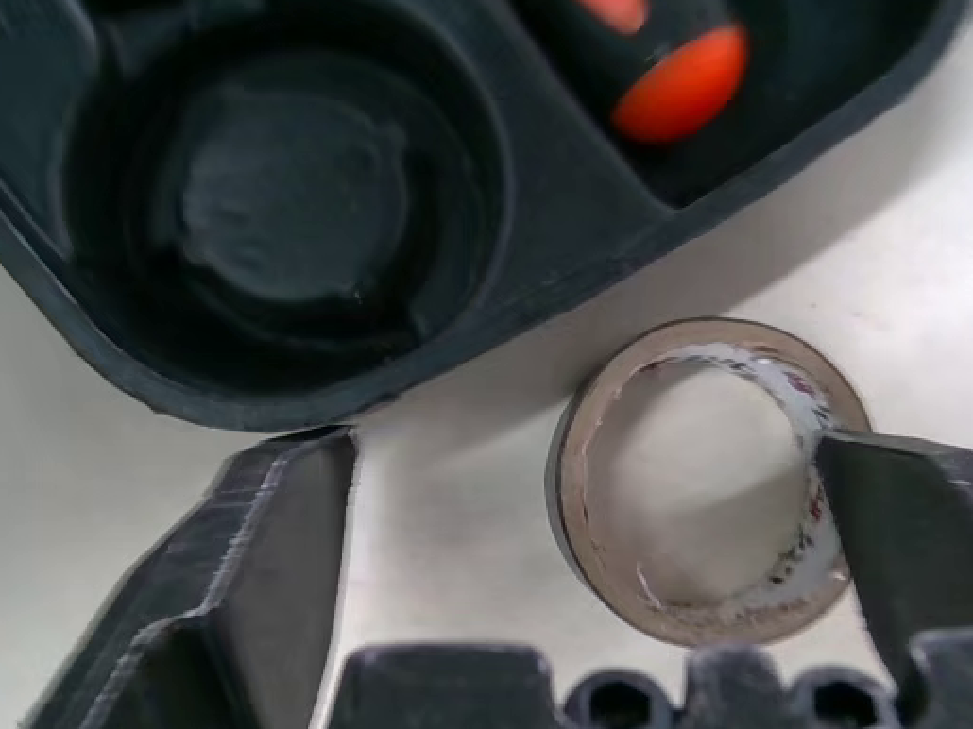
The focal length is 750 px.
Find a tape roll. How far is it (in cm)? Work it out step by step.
Pixel: (803, 584)
Edges: (682, 644), (726, 319)
Size in the image = sqrt((726 - 682)**2 + (644 - 319)**2) = 328 px
Physical size ~ 4.8 cm
Distance = focal length * physical size / size in the image = 750 * 4.8 / 328 = 11.0 cm
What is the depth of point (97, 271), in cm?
8.9
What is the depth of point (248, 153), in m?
0.093
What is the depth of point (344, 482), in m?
0.095
